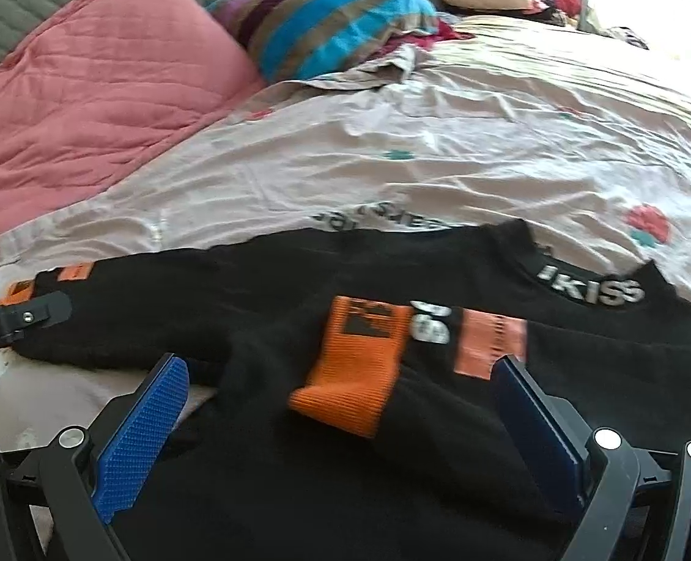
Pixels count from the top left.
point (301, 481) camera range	6.8 inches
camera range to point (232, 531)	5.7 inches
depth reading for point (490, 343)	8.7 inches
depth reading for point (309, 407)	7.6 inches
